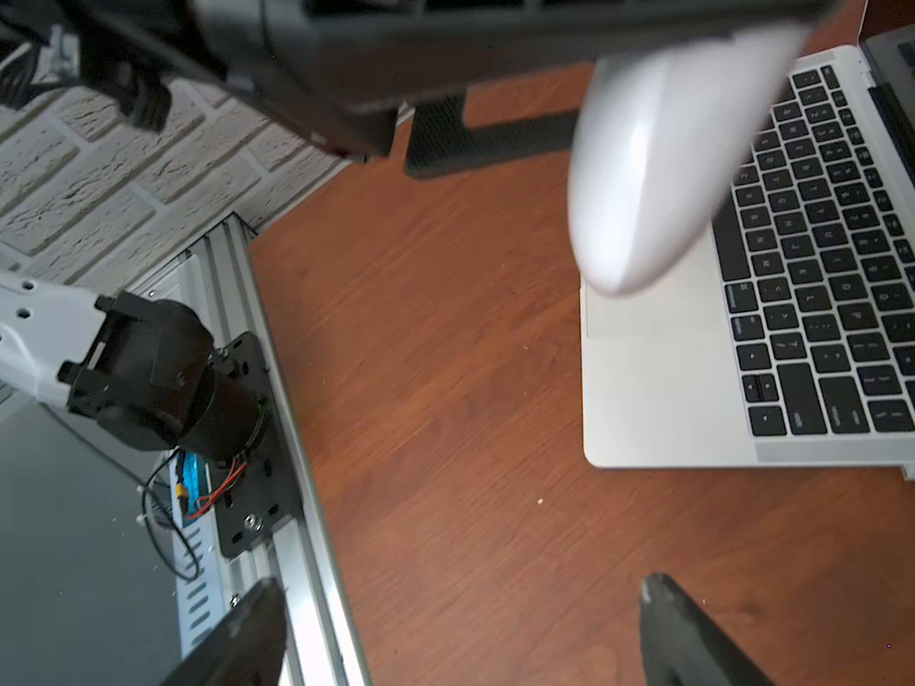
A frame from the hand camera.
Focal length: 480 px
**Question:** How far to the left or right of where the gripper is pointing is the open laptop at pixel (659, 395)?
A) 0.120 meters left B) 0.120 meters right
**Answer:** B

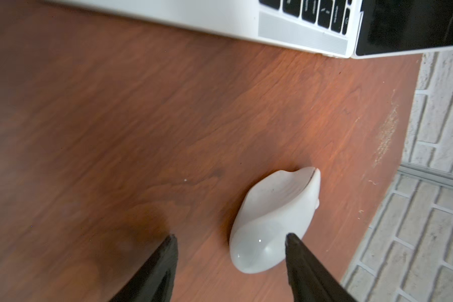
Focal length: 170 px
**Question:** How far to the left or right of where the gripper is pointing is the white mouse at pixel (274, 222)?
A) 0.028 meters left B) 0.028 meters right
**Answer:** B

